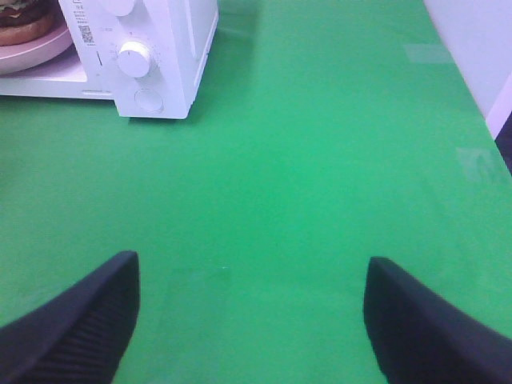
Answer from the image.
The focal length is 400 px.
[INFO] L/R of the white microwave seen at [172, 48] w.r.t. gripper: Left
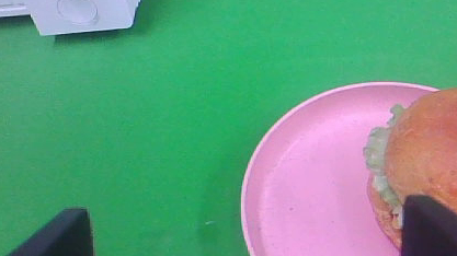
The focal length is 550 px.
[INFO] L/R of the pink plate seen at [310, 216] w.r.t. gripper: Right
